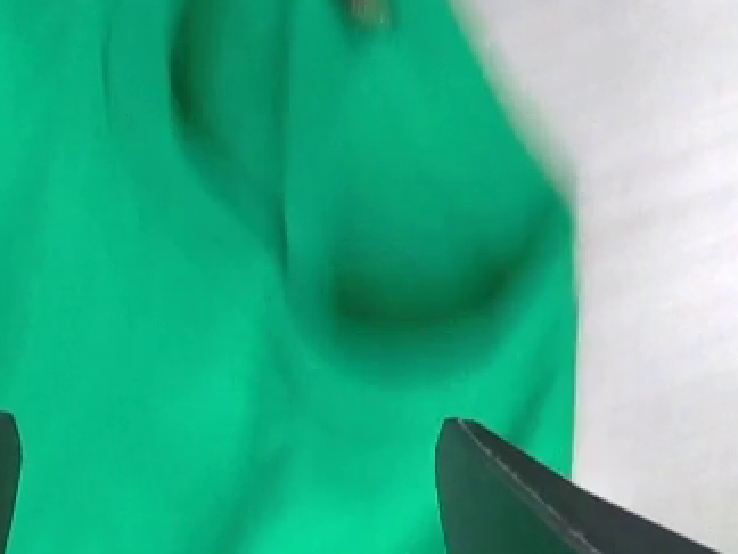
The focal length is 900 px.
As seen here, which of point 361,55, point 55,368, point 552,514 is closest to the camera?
point 552,514

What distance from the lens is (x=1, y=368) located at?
0.260m

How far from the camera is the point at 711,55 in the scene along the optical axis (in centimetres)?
24.0

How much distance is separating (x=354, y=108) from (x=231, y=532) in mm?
133

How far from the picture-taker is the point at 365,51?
0.236 meters

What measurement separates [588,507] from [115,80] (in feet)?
0.598

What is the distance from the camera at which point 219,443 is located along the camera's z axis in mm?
264

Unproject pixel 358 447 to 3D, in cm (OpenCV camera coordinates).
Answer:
(-0.3, 5.0, 26.2)

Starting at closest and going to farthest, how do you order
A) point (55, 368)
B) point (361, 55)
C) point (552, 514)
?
1. point (552, 514)
2. point (361, 55)
3. point (55, 368)

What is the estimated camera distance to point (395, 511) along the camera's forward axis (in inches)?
10.44

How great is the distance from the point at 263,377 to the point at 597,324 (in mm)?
95

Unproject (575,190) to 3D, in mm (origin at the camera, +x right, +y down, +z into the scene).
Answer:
(53, -23, 248)

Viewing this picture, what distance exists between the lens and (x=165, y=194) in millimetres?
247

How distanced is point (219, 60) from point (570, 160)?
96 millimetres

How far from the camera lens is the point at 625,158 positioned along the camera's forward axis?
24.6cm

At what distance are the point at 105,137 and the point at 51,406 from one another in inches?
3.32

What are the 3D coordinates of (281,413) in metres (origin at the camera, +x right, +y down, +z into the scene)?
(-0.026, 0.040, 0.261)

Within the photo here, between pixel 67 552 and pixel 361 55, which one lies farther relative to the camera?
pixel 67 552

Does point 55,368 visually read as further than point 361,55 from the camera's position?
Yes

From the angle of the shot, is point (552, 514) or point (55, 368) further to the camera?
point (55, 368)

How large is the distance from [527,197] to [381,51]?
0.054 m

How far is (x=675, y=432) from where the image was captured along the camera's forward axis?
0.862 feet

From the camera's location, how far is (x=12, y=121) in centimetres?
24.4
